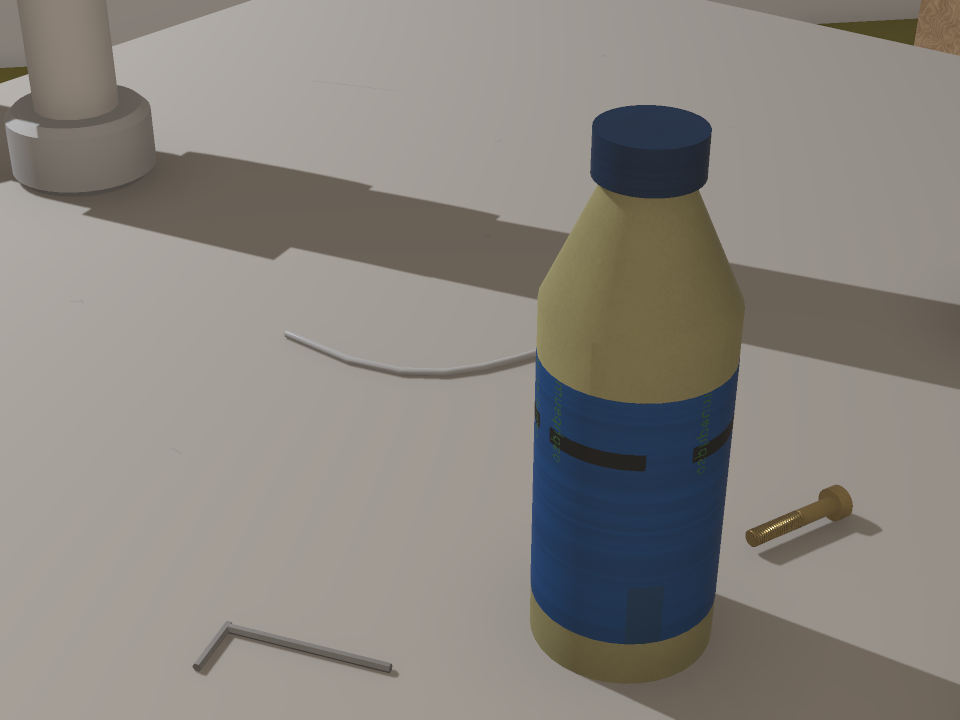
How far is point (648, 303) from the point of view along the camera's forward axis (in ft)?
1.249

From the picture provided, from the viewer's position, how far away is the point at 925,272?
2.177ft

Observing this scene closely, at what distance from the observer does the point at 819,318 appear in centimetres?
62.8

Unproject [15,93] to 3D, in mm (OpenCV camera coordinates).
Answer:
(-261, -150, 849)

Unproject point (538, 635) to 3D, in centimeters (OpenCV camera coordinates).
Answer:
(1.7, 8.2, 45.2)

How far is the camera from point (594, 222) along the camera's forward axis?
0.386m

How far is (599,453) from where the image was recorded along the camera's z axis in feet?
1.316

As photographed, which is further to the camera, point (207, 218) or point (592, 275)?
point (207, 218)

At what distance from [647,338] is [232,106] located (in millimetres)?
503

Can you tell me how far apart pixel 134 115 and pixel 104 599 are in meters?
0.326

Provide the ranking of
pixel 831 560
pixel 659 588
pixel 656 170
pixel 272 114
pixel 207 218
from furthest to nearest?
1. pixel 272 114
2. pixel 207 218
3. pixel 831 560
4. pixel 659 588
5. pixel 656 170

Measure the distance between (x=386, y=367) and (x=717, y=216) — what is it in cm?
20.6

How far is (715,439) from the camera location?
0.406 metres

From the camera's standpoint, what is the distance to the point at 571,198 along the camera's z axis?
73.0 cm

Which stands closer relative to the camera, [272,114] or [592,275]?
[592,275]

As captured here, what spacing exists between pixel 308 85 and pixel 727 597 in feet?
1.590

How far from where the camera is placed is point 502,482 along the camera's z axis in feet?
1.725
